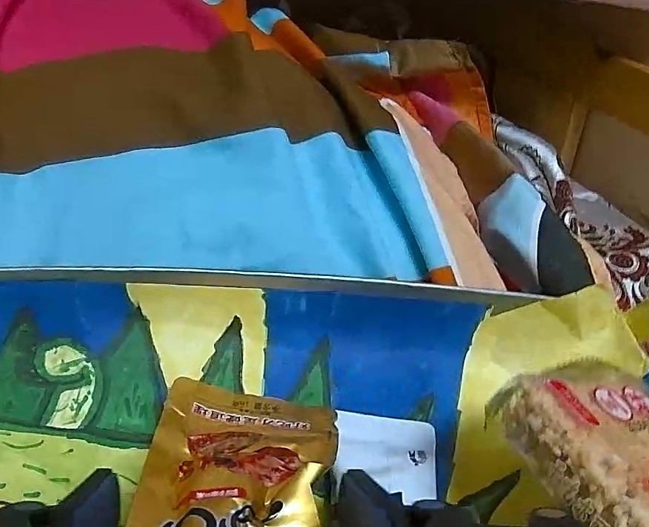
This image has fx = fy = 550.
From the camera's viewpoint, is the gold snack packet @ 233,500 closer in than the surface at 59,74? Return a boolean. True
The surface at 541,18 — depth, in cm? 47.7 cm.
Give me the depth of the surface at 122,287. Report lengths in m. 0.203 m.
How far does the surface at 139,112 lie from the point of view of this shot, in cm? 24.7 cm.
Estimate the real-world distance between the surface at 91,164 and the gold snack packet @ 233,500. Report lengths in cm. 16.7 cm.
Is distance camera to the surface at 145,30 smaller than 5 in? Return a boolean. False
